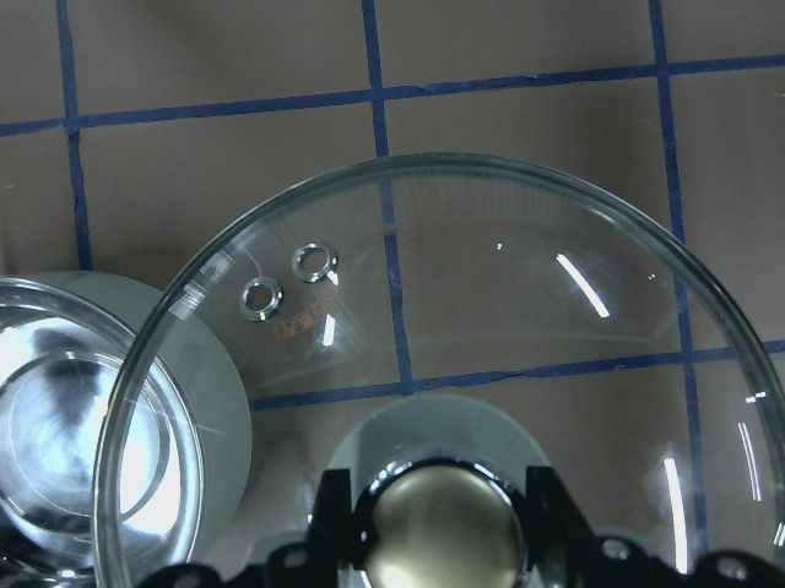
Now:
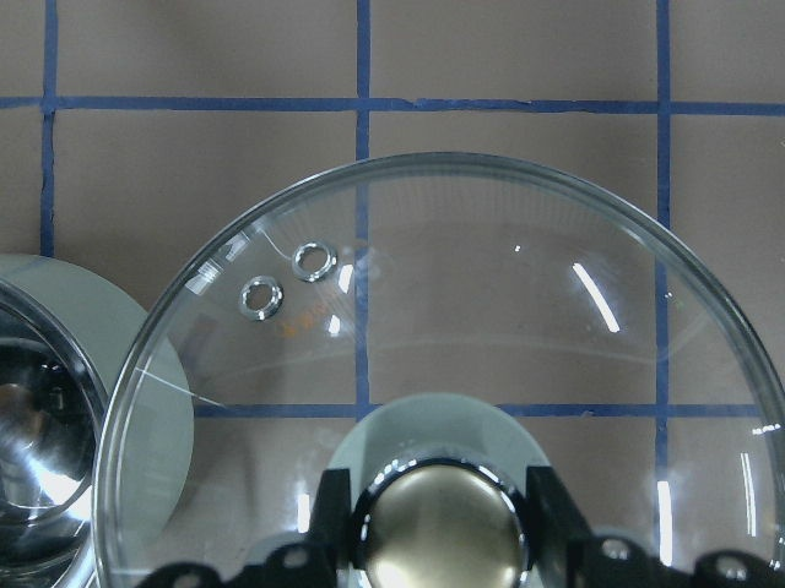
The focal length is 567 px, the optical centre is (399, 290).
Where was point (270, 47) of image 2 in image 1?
[281, 48]
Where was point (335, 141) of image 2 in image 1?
[353, 133]
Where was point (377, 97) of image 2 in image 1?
[390, 86]
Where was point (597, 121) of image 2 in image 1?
[601, 89]
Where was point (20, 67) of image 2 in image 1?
[39, 91]
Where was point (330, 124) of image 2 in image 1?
[347, 117]
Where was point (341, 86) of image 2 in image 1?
[354, 79]
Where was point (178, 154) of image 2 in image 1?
[204, 161]
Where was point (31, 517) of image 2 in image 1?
hidden
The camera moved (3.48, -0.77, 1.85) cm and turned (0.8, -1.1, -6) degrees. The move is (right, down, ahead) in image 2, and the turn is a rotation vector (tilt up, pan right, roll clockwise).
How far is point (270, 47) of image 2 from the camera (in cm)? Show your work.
In image 1: (281, 48)
Lens distortion: small
With the camera's turn undone = (281, 48) rotated by (-0.8, 1.1, 6) degrees = (318, 48)
Shift in x = 318 − 270 = 48 px
Pixels from centre = 318 − 399 = -81 px
Depth = (focal length × move right − pixels from centre × move ahead) ÷ shift = (567 × 3.48 − (-81) × 1.85) ÷ 48 = (1973.16 − (-149.85)) ÷ 48 = 2123.01 ÷ 48 = 44.2 cm
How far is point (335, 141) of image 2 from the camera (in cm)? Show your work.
In image 1: (353, 133)
Lens distortion: small
With the camera's turn undone = (353, 133) rotated by (-0.8, 1.1, 6) degrees = (380, 138)
Shift in x = 380 − 335 = 45 px
Pixels from centre = 380 − 399 = -19 px
Depth = (focal length × move right − pixels from centre × move ahead) ÷ shift = (567 × 3.48 − (-19) × 1.85) ÷ 45 = (1973.16 − (-35.15)) ÷ 45 = 2008.31 ÷ 45 = 44.6 cm
